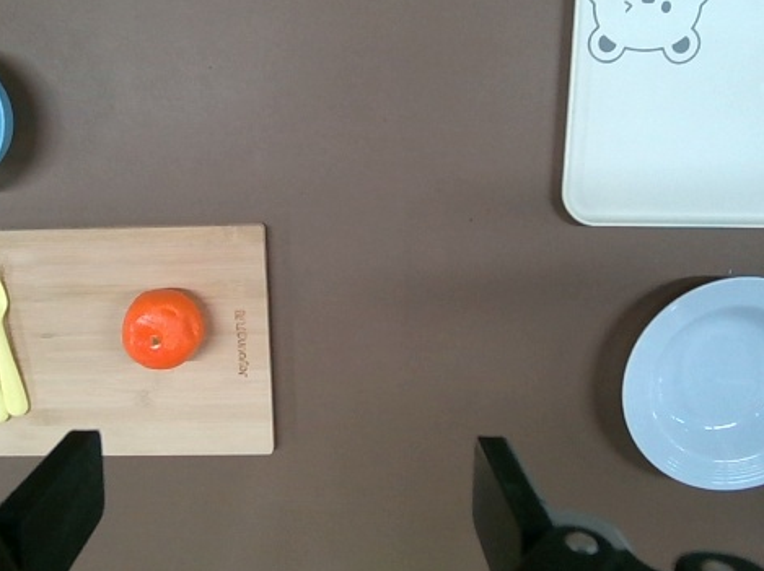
So how far away from us is the tray seen at column 706, row 108 in this picture? Tell me briefly. Approximately 593 mm.
Before I do anything, I need to know how wide the orange seen at column 163, row 327 is. Answer in a sentence. It measures about 73 mm.
What is the distance between the camera and the orange seen at column 163, row 327? Tell me briefly. Roughly 572 mm from the viewpoint.
Find the depth of the plate seen at column 735, row 373. Tell me briefly. Roughly 634 mm.
